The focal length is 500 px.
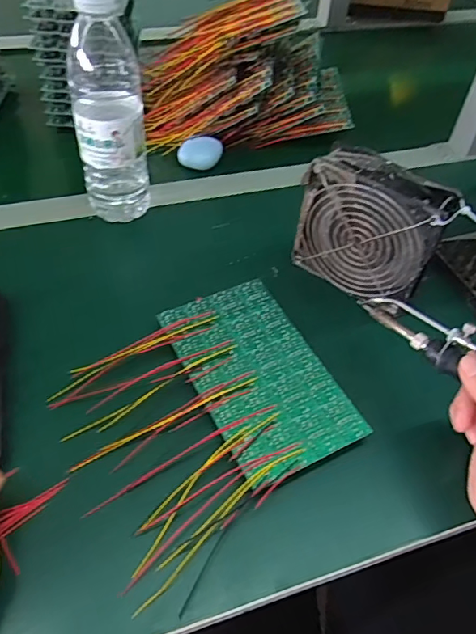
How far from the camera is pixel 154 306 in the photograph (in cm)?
48.6

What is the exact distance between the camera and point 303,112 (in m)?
0.637

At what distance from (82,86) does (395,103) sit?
2.752 feet

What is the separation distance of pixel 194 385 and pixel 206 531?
0.110m

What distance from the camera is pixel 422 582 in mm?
388

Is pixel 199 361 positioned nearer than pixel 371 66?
Yes

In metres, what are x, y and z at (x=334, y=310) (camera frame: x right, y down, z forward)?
(0.090, -0.006, 0.467)

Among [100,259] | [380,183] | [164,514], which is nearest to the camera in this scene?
[164,514]

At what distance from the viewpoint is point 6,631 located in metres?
0.297

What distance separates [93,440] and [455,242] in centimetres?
38.4

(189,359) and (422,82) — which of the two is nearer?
(189,359)

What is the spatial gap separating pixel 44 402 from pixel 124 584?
0.149 metres

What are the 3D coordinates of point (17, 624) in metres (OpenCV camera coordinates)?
(-0.131, 0.184, 0.300)

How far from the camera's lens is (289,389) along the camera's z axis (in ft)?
1.315

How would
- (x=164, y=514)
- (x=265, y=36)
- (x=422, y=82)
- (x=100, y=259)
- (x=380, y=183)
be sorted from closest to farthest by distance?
(x=164, y=514), (x=380, y=183), (x=100, y=259), (x=265, y=36), (x=422, y=82)

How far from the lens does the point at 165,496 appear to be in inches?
13.68

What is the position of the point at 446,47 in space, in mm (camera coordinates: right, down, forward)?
(415, -537, 1003)

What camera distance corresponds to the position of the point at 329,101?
71.0cm

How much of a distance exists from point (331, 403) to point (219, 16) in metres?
0.558

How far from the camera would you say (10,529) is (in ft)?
1.090

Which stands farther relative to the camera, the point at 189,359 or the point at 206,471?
the point at 189,359

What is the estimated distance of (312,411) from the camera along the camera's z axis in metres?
0.390

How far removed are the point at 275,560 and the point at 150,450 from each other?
114mm
